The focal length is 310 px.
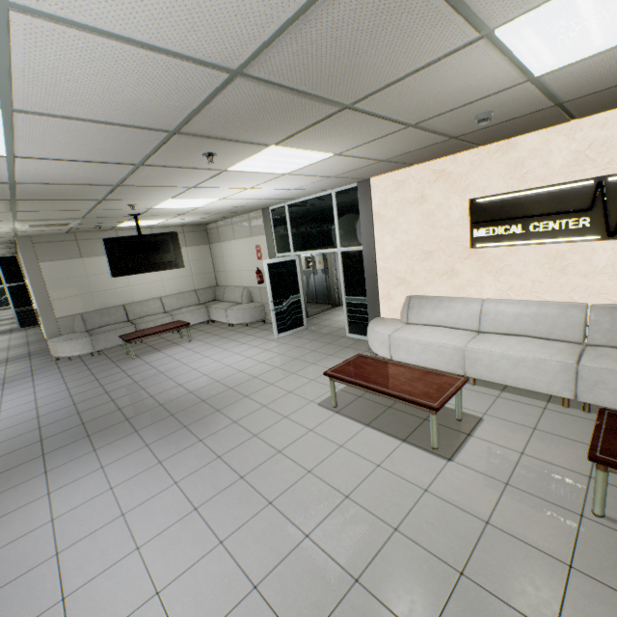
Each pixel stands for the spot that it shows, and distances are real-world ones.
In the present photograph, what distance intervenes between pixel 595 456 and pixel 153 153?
4.45 m

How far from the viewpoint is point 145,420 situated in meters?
4.59

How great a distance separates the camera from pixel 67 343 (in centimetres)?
795

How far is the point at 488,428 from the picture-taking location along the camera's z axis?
11.4ft

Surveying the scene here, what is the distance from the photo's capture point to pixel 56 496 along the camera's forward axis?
10.7 ft

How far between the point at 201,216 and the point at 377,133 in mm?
6308

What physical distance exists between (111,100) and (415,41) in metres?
1.83

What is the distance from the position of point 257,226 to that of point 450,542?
26.4 feet

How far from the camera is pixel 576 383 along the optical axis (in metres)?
3.52

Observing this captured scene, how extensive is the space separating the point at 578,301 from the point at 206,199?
607 centimetres

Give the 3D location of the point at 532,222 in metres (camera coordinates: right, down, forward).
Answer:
(3.01, -1.16, 4.14)

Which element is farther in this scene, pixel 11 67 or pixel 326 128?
pixel 326 128

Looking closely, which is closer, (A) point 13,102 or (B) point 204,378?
(A) point 13,102

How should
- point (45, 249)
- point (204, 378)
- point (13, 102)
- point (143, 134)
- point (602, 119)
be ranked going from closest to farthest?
point (13, 102)
point (143, 134)
point (602, 119)
point (204, 378)
point (45, 249)

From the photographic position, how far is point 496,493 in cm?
265

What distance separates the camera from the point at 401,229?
558cm

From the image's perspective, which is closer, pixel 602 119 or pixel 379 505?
pixel 379 505

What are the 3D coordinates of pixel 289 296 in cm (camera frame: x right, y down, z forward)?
(-48, -31, 795)

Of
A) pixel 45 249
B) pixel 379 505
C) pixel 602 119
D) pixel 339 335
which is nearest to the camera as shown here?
pixel 379 505

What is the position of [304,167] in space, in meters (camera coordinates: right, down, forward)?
(-0.06, -1.96, 4.29)

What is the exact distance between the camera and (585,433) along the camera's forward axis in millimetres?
3219

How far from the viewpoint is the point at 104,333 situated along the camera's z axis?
8.35 m

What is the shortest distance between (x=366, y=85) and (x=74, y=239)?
9.33m
